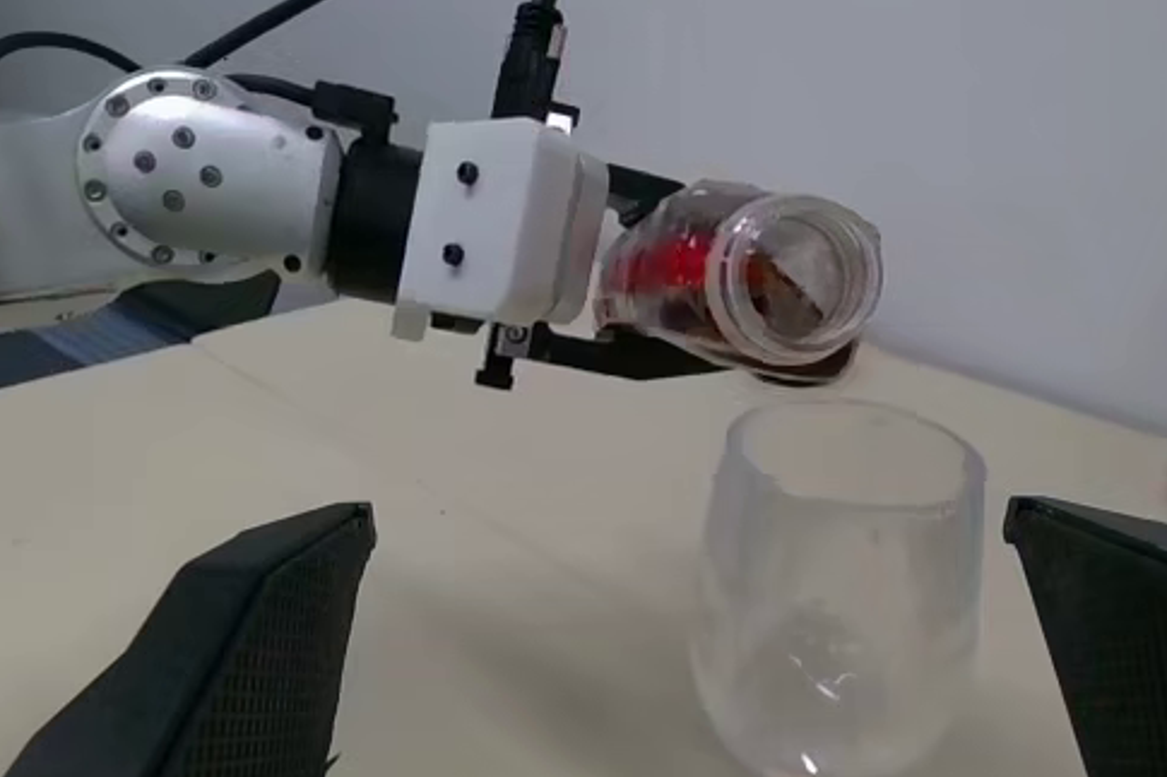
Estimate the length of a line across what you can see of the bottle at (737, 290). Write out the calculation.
True span ≈ 4.3 cm
Edge pixels: (723, 364), (758, 191)
Apparent span = √((758 - 723)² + (364 - 191)²) = 177 px
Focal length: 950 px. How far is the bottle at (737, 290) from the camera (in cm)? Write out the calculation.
Distance = focal length · true span / apparent span = 950 · 4.3 / 177 = 23.1 cm
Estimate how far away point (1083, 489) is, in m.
0.551
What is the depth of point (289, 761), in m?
0.076
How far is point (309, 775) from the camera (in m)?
0.081
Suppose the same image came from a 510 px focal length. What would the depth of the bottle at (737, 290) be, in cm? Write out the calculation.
Distance = focal length · true span / apparent span = 510 · 4.3 / 177 = 12.4 cm
